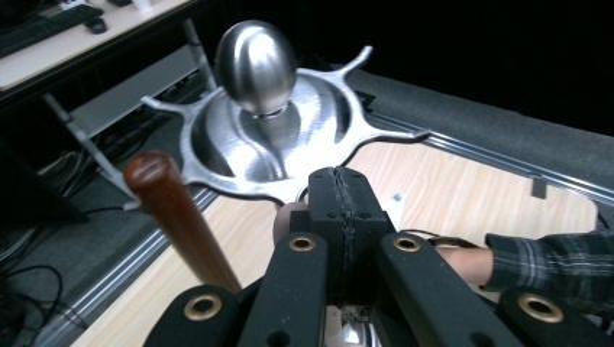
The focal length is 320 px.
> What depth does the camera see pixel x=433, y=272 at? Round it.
Its depth is about 6 centimeters.
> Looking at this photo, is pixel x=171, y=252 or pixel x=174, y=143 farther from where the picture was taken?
Pixel x=174, y=143.
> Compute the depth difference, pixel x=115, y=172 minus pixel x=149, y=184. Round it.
Around 152 centimeters deeper.
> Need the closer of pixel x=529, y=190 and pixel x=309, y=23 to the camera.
Pixel x=529, y=190.
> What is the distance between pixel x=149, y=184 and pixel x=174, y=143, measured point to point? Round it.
Straight line: 187 centimeters.
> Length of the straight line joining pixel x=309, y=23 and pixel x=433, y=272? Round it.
About 173 centimeters apart.
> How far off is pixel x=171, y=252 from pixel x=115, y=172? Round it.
Best guess: 131 centimeters.
